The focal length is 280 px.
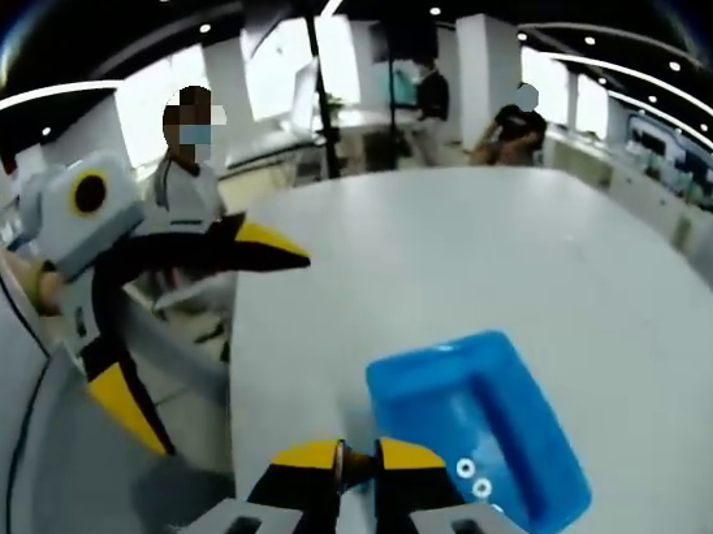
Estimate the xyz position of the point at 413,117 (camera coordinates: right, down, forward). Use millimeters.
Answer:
(427, -1168, 1876)

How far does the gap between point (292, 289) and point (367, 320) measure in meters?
0.116

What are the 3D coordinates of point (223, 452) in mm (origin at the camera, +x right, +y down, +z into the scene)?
(-129, 172, 195)

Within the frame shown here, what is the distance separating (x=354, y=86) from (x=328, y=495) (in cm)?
419.0

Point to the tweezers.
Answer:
(342, 468)

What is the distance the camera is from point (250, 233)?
155 millimetres

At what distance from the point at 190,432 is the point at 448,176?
30.20 inches

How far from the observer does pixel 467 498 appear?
13.7 centimetres

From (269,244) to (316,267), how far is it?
23.8 centimetres

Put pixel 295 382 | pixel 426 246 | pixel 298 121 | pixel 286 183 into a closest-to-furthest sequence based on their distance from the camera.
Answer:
pixel 295 382
pixel 426 246
pixel 298 121
pixel 286 183

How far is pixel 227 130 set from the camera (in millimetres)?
3367

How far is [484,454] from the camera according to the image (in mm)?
164

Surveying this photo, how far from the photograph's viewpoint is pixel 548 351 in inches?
9.33

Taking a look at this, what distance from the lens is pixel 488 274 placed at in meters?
0.348

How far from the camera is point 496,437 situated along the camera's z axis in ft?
0.570

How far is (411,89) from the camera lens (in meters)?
1.504

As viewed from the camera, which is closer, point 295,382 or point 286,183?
point 295,382

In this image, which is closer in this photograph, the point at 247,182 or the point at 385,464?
the point at 385,464
